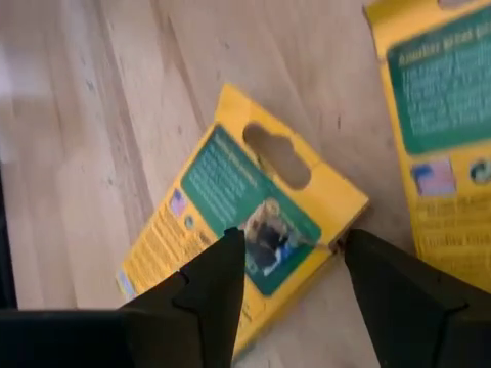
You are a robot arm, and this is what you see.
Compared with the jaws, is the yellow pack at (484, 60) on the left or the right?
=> right
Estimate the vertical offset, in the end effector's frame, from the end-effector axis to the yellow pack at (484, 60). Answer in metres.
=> up 0.06
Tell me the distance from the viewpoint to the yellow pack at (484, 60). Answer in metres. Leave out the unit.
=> 0.08
